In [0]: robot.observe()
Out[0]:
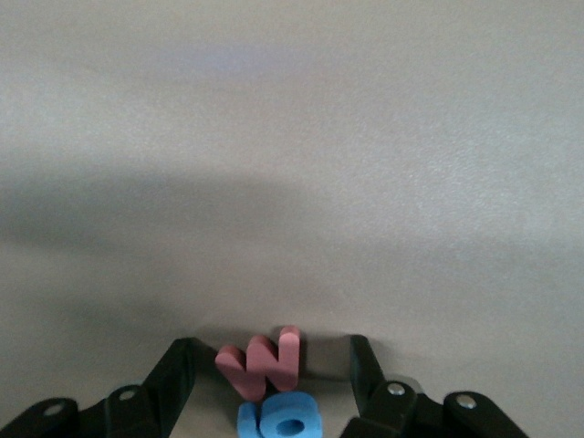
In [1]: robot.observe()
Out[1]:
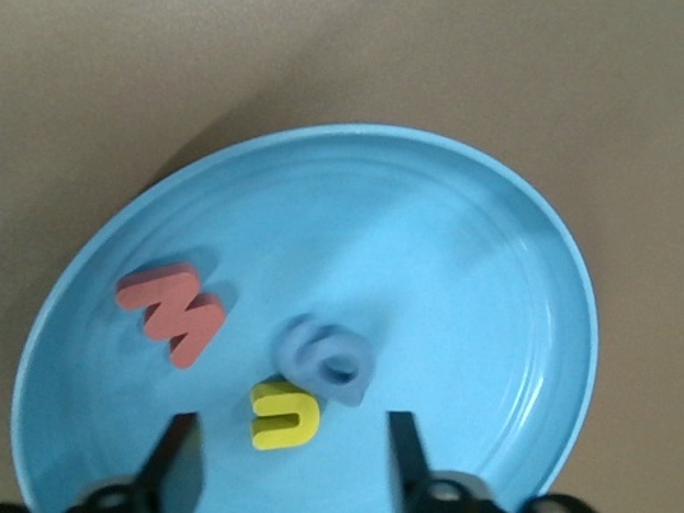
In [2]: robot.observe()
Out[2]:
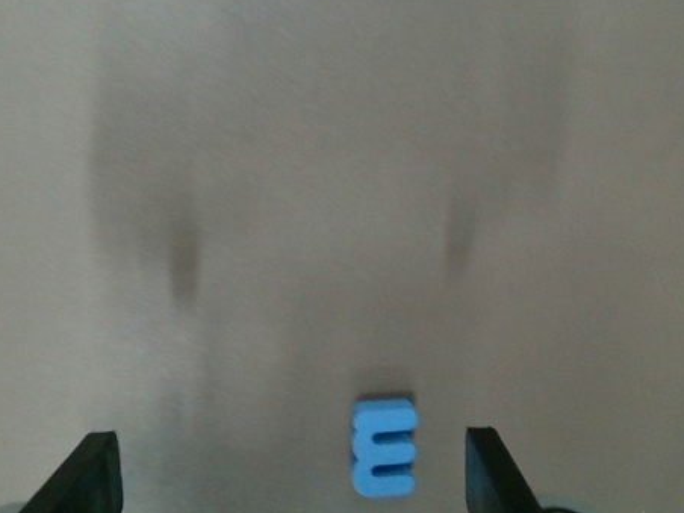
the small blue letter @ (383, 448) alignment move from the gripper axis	right: 3.0 centimetres and down: 2.7 centimetres
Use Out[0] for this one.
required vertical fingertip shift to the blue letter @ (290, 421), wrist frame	down: 2.3 centimetres
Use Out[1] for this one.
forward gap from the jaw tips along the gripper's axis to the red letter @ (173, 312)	2.4 centimetres
